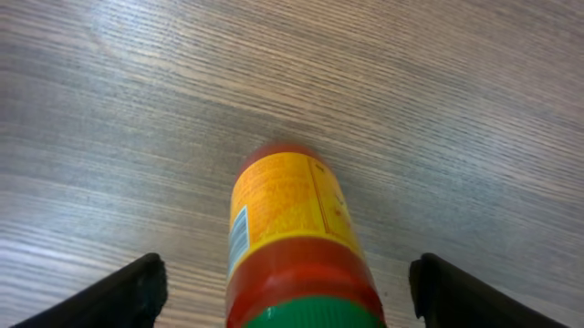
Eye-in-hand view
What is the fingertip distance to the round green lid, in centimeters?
3

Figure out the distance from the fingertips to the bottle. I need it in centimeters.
2

